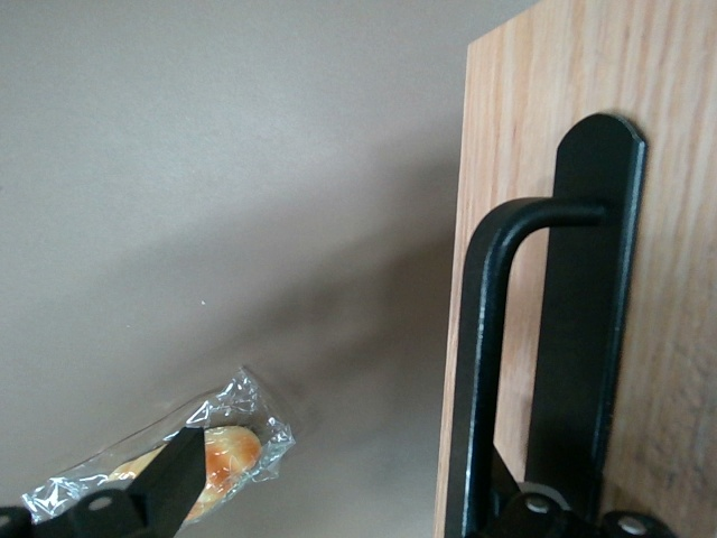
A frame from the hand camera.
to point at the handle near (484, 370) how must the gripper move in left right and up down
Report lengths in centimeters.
right by 4.1, then up by 4.0
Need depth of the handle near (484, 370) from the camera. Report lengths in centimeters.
10.2
